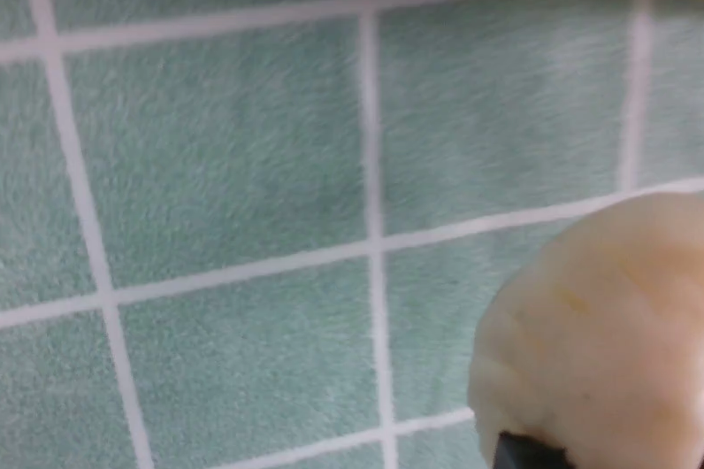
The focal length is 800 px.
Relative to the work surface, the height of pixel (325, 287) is 0.0 inches.
